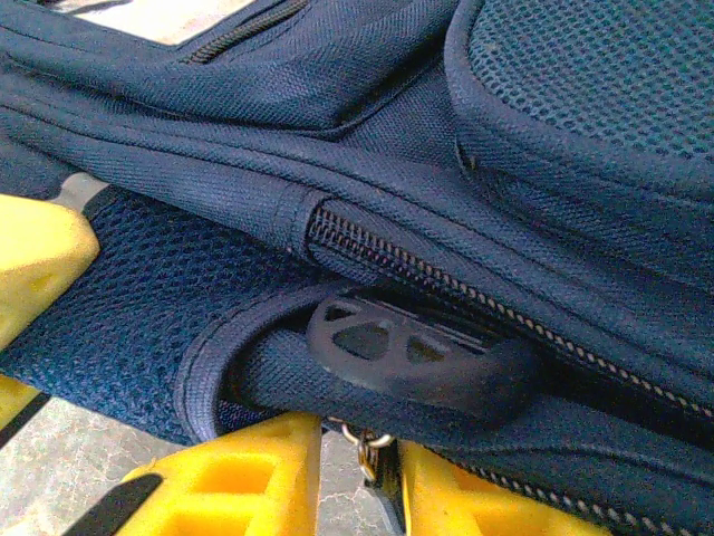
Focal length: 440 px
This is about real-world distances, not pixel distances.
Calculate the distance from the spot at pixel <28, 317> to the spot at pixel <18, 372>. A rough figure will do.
It comes to 1 centimeter.
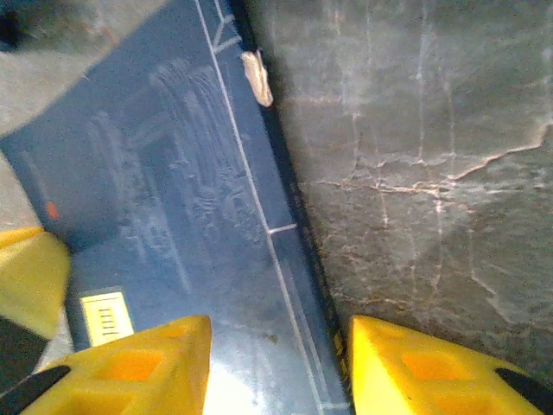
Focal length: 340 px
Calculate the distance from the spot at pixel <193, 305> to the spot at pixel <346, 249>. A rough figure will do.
It comes to 6 centimeters.
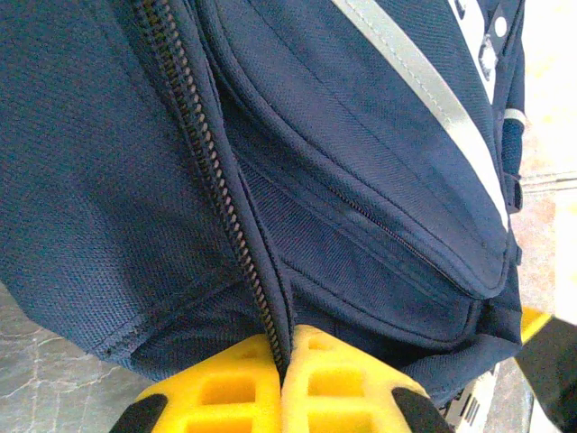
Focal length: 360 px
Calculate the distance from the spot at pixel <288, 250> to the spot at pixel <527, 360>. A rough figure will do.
It comes to 20 centimeters.
